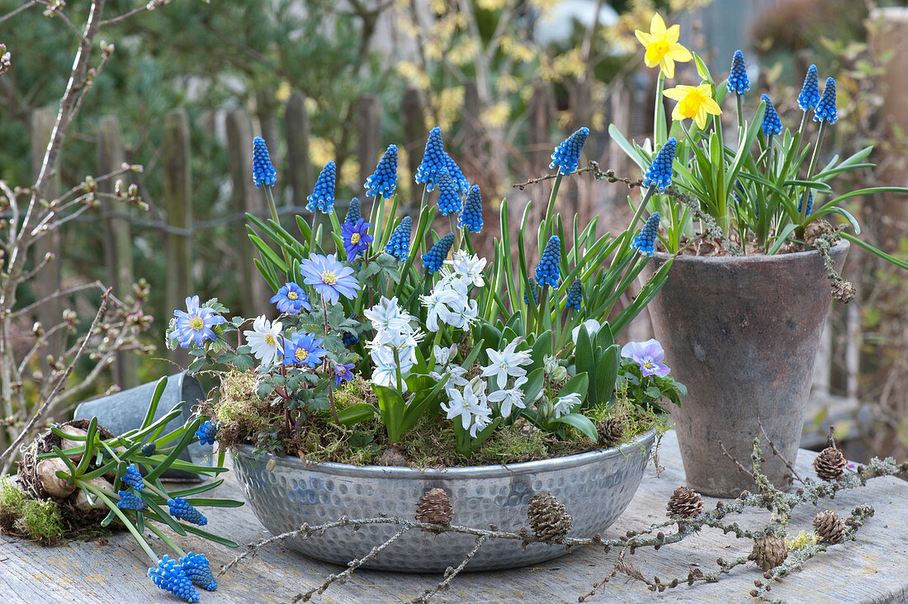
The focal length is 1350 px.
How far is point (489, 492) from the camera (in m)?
0.99
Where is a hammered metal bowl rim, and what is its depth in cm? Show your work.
Pixel: (459, 471)
Edges: (237, 453), (654, 439)
Size in the image = √((654 − 237)² + (453 − 439)²) = 417 px
Actual size ≈ 30.7 cm
Depth = focal length × actual size / size in the image = 1350 × 30.7 / 417 = 99.4 cm
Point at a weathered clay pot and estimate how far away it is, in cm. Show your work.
Pixel: (741, 358)
Edges: (725, 496), (754, 256)
Size in the image = √((754 − 725)² + (496 − 256)²) = 242 px
Actual size ≈ 20.9 cm
Depth = focal length × actual size / size in the image = 1350 × 20.9 / 242 = 116.6 cm
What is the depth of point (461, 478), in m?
0.98
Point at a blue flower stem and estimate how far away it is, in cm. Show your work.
Pixel: (813, 165)
Edges: (801, 221), (823, 122)
Size in the image = √((823 − 801)² + (221 − 122)²) = 101 px
Actual size ≈ 8.8 cm
Depth = focal length × actual size / size in the image = 1350 × 8.8 / 101 = 117.6 cm
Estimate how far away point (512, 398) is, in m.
0.99
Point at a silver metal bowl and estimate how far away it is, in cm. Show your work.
Pixel: (465, 493)
Edges: (255, 511), (633, 496)
Size in the image = √((633 − 255)² + (511 − 496)²) = 378 px
Actual size ≈ 28.2 cm
Depth = focal length × actual size / size in the image = 1350 × 28.2 / 378 = 100.7 cm
